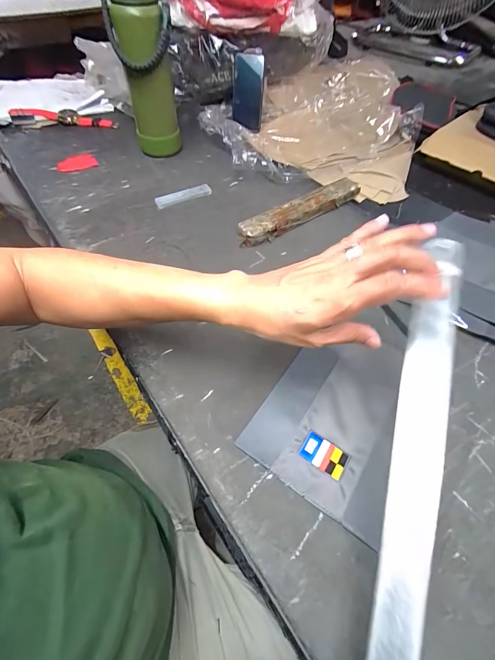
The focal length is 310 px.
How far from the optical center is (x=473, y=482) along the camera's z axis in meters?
0.331

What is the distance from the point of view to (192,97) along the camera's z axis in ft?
2.951

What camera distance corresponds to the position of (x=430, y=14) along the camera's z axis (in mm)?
1185

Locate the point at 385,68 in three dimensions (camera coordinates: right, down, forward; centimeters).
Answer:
(46.4, -87.7, 103.9)

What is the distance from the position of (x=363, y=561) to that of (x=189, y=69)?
113.2 cm

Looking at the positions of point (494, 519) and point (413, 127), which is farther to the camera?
point (413, 127)

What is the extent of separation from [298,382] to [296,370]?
0.017 metres

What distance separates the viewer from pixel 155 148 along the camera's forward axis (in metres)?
0.709

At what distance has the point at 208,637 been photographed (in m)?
0.381

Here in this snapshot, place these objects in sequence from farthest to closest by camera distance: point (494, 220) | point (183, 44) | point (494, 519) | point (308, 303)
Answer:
point (183, 44) > point (494, 220) > point (494, 519) > point (308, 303)

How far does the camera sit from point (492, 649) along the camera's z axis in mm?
256

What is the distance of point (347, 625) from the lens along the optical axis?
0.855ft

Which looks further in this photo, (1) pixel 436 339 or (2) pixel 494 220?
(2) pixel 494 220

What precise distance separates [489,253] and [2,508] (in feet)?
2.272

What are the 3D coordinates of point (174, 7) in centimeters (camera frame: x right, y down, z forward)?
(-18.1, -79.9, 76.7)

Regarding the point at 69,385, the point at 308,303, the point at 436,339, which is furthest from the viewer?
the point at 69,385

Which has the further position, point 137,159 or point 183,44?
point 183,44

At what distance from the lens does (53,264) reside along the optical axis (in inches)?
12.08

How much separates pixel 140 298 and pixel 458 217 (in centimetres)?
57.8

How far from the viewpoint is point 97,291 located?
303mm

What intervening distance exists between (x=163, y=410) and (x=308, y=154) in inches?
28.11

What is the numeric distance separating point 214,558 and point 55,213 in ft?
2.153

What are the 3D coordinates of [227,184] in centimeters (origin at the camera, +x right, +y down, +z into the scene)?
(-4.3, -31.4, 67.0)
